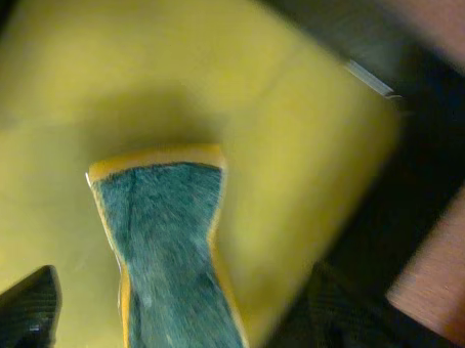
The straight-line distance between the gripper tips and the sponge is 4 cm.
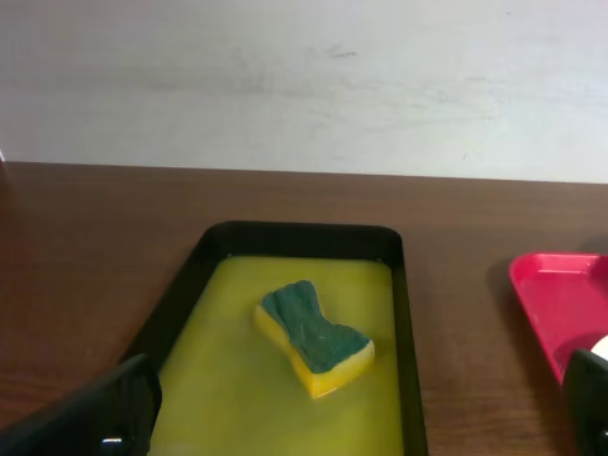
The straight-line distance between the gripper tips and the sponge is 19 cm.
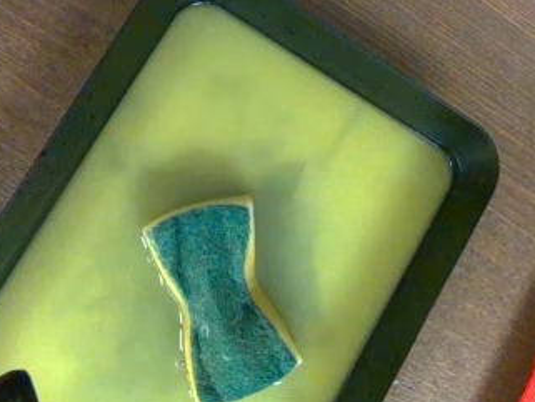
The straight-line distance between the gripper tips and the sponge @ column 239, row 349 is 16 cm.
